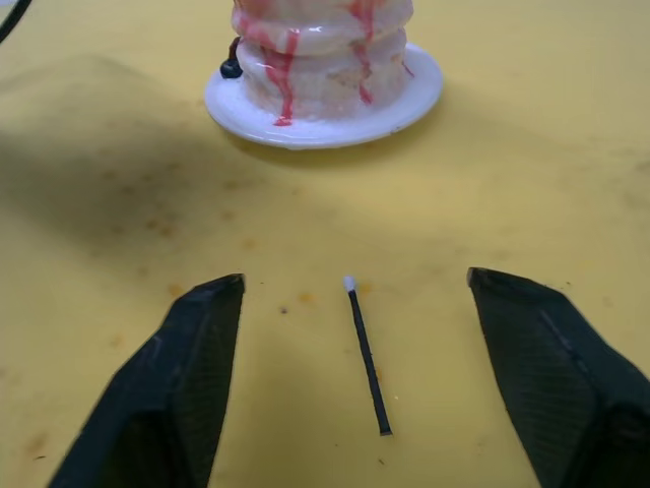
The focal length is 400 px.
- Find the distance between the surface at x=405, y=400 and the camera. Reply in plain English.
- The surface at x=405, y=400 sits about 0.104 meters away.
- Which is farther away in this picture, the surface at x=387, y=101 or the short dark match near x=368, y=355? Reply in plain English.
- My answer is the surface at x=387, y=101.
- Is the surface at x=364, y=373 further back in the scene than the surface at x=282, y=122?
- Nope
- Is the surface at x=278, y=367 less than 0.07 meters from the camera?
- Nope
- The surface at x=306, y=174 is how far from the surface at x=364, y=373? Reply in plain English.
- Looks like 0.091 meters.
